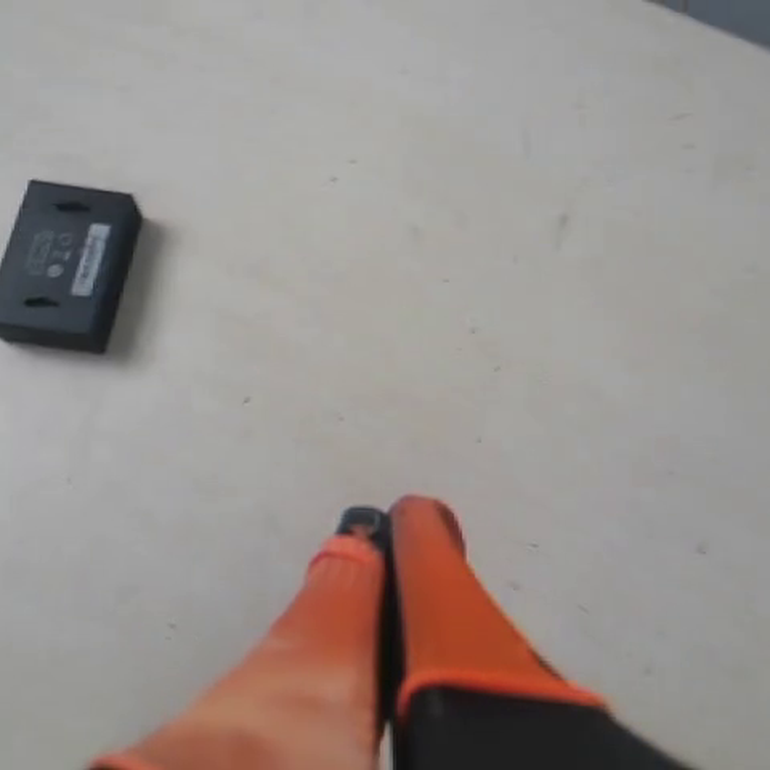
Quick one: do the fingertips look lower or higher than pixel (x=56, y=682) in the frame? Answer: Higher.
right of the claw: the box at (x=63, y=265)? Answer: No.
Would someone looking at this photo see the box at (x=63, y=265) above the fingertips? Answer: Yes.
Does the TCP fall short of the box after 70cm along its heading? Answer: No.
